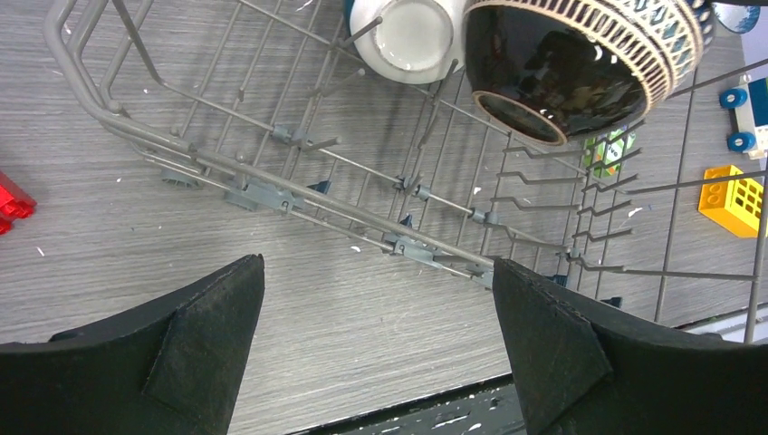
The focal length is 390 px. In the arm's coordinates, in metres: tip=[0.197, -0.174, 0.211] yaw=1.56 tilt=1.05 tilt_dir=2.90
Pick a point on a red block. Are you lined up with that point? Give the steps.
Red block: at (17, 203)
Going straight down, the gripper lands at: (291, 270)
Gap right in the picture ≈ -0.182 m
Gap up in the picture ≈ 0.042 m
Picture right, in the arm's axes = (cos(yaw), sin(yaw)) = (cos(1.56), sin(1.56)) = (0.011, 1.000)
Picture up, in the arm's axes = (-sin(yaw), cos(yaw)) = (-1.000, 0.011)
Move = gap right × picture right + gap up × picture up = -0.182 × (0.011, 1.000) + 0.042 × (-1.000, 0.011) = (-0.044, -0.182) m
New position = tip + move = (0.197, -0.174) + (-0.044, -0.182) = (0.153, -0.356) m
Distance to move = √((-0.044)² + (-0.182)²) = 0.187 m
Lined up (within 0.02 m)? 0.187 ≥ 0.02, so no
